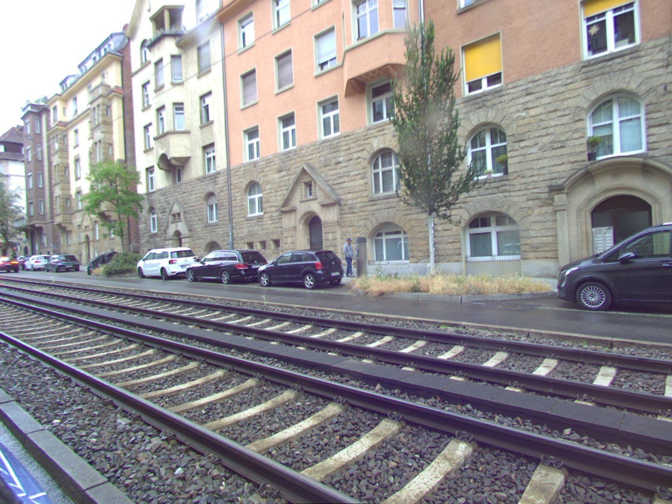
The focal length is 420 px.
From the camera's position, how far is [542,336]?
14329mm

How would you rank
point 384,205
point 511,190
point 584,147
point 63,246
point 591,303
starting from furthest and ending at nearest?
1. point 63,246
2. point 384,205
3. point 511,190
4. point 584,147
5. point 591,303

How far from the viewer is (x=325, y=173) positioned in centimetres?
2093

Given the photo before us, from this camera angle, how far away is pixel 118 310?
1128cm

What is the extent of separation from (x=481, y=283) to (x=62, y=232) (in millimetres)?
49027

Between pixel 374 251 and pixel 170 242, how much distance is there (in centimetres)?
1795

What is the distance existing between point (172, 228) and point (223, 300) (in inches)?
819

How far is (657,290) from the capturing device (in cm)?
866

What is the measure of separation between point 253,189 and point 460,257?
1416cm

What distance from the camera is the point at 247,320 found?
9.73m

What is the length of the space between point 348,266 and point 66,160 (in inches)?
1621

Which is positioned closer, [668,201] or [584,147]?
[668,201]

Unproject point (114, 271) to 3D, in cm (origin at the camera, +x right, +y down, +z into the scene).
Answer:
(-1413, 123, 2668)

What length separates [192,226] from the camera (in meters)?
29.2

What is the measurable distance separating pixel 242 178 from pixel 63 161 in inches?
1225

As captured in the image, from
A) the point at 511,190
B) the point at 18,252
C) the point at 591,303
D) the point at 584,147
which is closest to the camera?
the point at 591,303

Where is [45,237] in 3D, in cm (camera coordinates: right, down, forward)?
(-3562, -168, 5129)

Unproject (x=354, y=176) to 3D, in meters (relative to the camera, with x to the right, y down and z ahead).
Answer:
(0.88, -3.45, 19.71)

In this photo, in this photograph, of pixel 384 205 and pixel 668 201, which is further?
pixel 384 205

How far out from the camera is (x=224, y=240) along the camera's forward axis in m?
26.7

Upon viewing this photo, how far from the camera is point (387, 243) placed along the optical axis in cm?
1938

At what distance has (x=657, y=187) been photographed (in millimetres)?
12353
